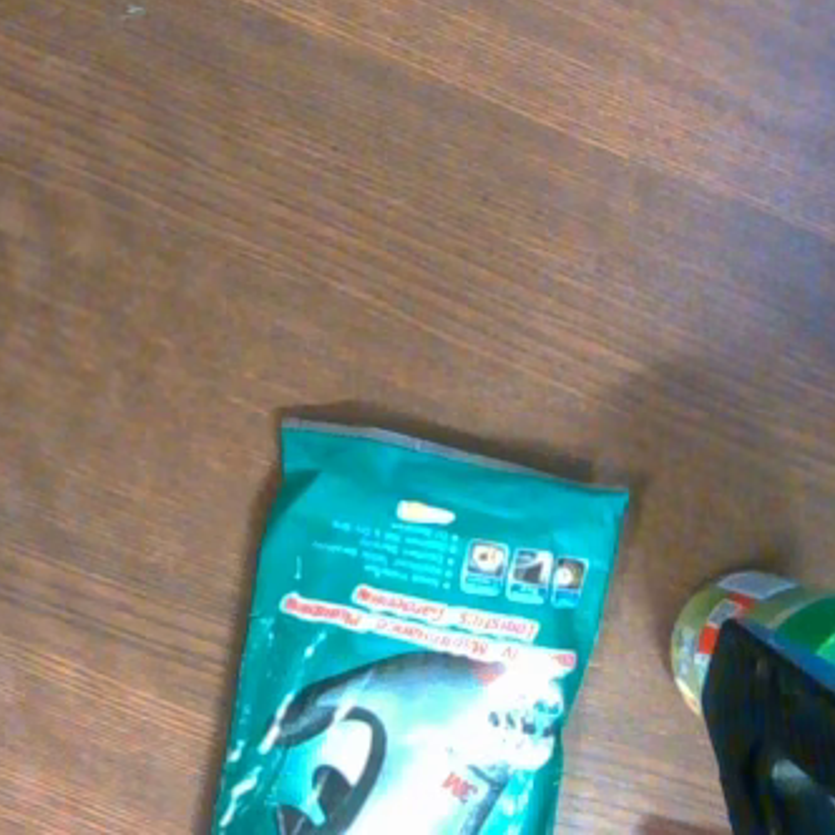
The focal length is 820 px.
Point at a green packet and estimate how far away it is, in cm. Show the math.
Location: (438, 549)
Edge pixels: (249, 623), (580, 685)
Apparent span = sqrt((580 - 249)^2 + (685 - 623)^2) = 337 px
True span ≈ 13.0 cm
Depth = focal length * true span / apparent span = 820 * 13.0 / 337 = 31.6 cm
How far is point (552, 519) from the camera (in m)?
0.316
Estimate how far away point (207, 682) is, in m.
0.327
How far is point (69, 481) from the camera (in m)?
0.331
